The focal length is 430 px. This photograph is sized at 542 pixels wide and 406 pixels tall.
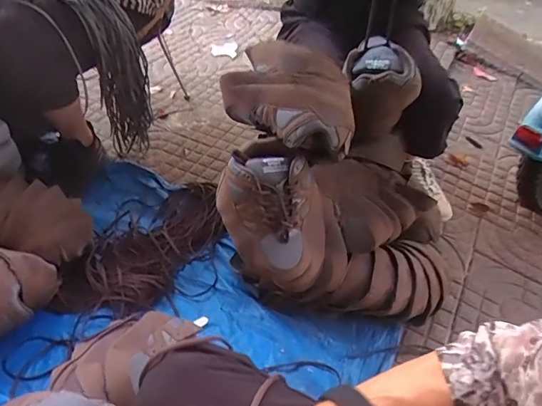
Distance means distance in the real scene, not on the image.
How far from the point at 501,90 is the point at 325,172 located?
1.147m

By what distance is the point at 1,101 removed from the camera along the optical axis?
1043mm

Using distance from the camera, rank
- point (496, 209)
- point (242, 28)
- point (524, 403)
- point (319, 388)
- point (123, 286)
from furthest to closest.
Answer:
point (242, 28)
point (496, 209)
point (123, 286)
point (319, 388)
point (524, 403)

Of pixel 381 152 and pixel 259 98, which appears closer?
pixel 259 98

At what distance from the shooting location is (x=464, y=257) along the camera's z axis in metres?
1.020

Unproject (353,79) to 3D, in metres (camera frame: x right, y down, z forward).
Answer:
(0.145, -0.217, 0.753)

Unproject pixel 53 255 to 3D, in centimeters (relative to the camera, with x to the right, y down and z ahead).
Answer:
(-43.8, 10.6, 86.6)

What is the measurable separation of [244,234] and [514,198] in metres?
0.901

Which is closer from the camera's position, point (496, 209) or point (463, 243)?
point (463, 243)

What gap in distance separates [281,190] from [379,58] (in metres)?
0.317

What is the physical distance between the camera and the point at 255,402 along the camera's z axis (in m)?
0.394

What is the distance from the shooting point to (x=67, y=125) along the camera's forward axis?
3.584 ft

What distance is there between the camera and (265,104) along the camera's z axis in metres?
0.674

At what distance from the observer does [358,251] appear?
2.601 feet

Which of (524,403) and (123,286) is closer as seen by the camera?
(524,403)

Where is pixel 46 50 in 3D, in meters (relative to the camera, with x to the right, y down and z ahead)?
(-0.489, -0.332, 0.935)

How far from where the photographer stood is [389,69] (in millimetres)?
725

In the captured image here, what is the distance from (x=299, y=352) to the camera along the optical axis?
32.46 inches

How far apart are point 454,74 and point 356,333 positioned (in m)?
1.143

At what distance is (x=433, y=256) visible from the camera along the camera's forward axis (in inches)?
36.65

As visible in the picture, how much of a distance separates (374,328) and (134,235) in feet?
1.844

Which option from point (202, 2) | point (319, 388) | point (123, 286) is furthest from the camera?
point (202, 2)

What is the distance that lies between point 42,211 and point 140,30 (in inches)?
20.07
